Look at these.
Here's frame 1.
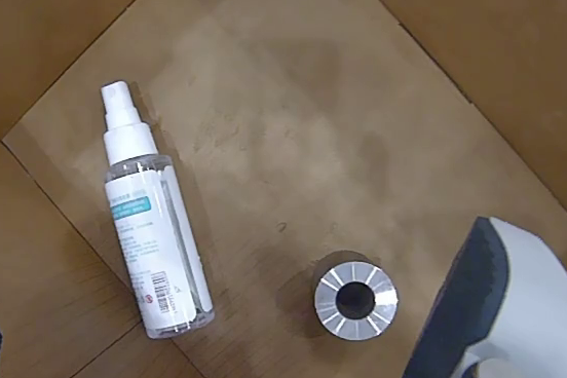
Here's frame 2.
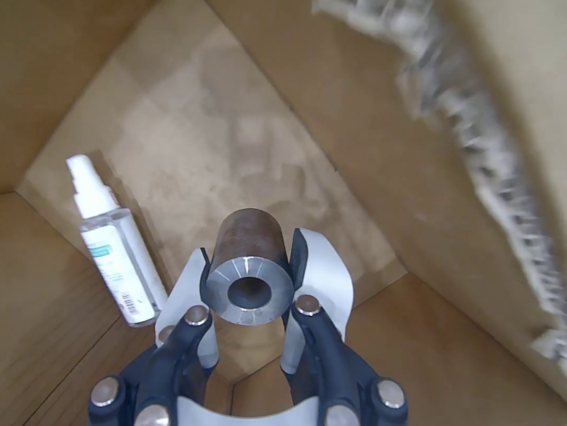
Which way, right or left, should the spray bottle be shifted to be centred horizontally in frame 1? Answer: right
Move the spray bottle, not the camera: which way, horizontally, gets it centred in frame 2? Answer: right
